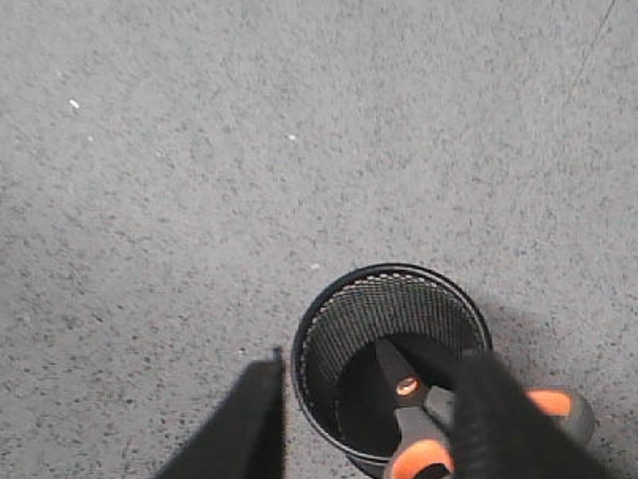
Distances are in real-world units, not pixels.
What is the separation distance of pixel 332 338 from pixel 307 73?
0.219 meters

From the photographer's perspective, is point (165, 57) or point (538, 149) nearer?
point (538, 149)

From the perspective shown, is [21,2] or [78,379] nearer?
[78,379]

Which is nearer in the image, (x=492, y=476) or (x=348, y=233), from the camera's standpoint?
(x=492, y=476)

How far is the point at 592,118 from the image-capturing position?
0.473 m

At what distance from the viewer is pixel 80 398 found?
0.463 m

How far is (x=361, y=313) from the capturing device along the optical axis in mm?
384

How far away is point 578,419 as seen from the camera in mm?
266

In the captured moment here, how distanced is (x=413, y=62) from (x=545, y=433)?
0.454 metres

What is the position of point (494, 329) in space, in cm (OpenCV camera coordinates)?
(9.8, 5.0, 43.2)

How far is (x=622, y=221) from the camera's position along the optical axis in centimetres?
44.2

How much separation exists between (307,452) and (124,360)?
12.3 cm

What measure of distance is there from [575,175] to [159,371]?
0.271 meters

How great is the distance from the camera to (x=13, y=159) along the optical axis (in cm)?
54.8

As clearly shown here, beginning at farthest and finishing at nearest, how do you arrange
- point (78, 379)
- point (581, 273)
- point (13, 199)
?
1. point (13, 199)
2. point (78, 379)
3. point (581, 273)

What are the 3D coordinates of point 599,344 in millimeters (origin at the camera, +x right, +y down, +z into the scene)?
(152, 57, 416)

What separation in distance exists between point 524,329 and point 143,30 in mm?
348

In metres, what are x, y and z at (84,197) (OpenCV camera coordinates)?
(-0.153, -0.028, 0.523)

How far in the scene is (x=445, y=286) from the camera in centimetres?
34.7

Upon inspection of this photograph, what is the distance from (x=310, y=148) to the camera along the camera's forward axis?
505 mm

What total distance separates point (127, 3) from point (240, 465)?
22.04 inches

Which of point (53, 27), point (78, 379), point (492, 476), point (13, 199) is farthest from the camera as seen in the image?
point (53, 27)

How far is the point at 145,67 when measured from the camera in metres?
0.560
